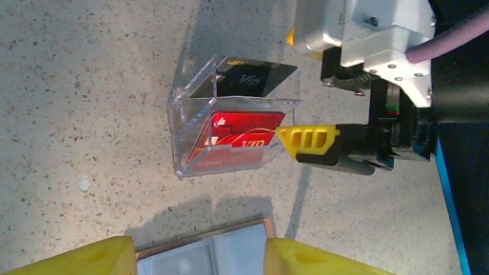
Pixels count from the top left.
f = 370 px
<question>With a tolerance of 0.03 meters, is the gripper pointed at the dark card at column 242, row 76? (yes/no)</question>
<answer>no</answer>
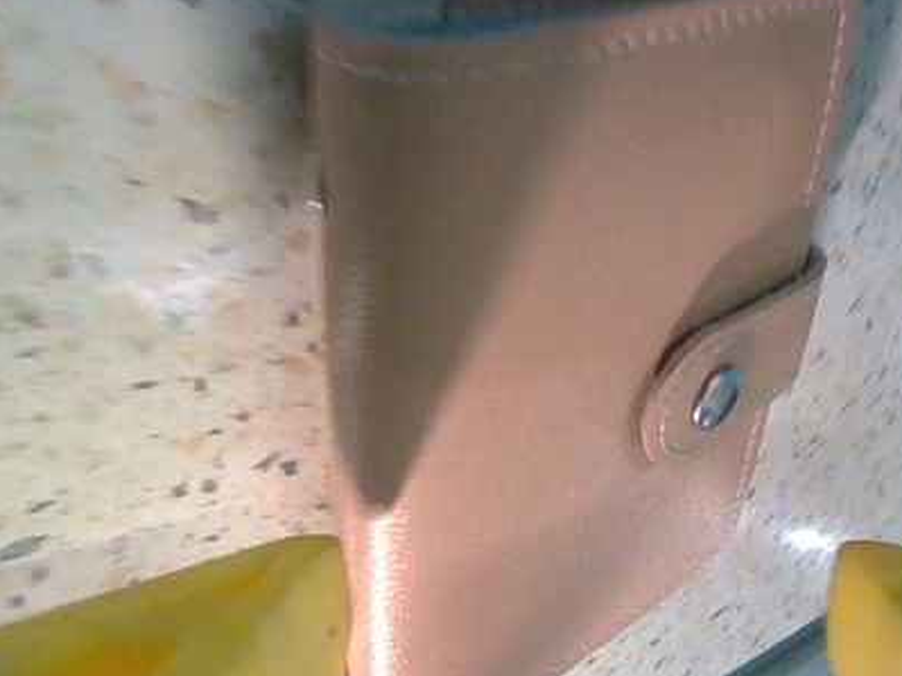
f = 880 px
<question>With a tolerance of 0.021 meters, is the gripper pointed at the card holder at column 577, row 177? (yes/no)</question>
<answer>no</answer>
